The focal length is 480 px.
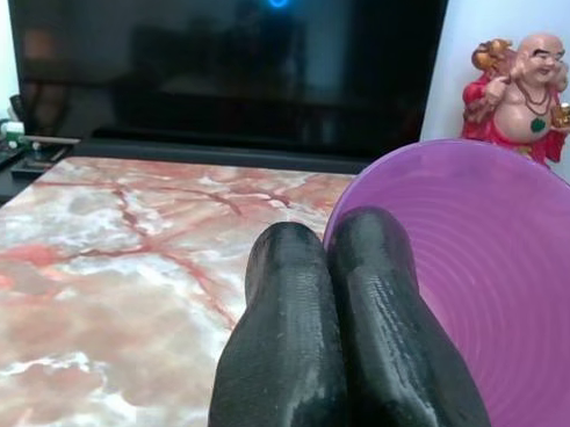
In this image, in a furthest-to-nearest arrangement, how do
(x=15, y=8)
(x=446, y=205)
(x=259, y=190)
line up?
(x=15, y=8) > (x=259, y=190) > (x=446, y=205)

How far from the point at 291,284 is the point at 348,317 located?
0.010m

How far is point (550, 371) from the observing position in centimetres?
12.0

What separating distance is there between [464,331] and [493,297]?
15 millimetres

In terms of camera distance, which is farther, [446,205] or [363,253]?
[446,205]

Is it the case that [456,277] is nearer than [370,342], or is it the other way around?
[370,342]

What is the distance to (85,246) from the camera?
0.527 meters

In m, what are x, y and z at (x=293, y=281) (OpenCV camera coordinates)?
(0.001, 0.011, 0.074)

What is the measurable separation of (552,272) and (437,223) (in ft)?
0.112

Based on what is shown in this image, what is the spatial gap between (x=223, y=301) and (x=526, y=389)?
1.150ft

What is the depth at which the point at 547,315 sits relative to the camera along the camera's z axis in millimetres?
128

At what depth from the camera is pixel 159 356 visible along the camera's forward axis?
0.367 metres

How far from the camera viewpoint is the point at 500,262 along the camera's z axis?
140 mm

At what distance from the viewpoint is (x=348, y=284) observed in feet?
0.255

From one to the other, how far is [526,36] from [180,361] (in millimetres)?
1320

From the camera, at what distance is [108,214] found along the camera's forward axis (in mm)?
614

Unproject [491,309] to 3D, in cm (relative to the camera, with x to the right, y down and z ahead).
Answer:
(6.5, 3.0, 14.3)

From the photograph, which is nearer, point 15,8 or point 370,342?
point 370,342

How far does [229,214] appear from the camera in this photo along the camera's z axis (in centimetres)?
65.6

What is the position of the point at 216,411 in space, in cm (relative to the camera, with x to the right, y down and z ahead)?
(-0.9, 2.7, 6.3)

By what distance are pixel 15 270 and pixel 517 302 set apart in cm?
47.6

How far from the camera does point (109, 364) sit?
1.161 feet

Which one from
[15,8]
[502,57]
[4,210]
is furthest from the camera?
[502,57]
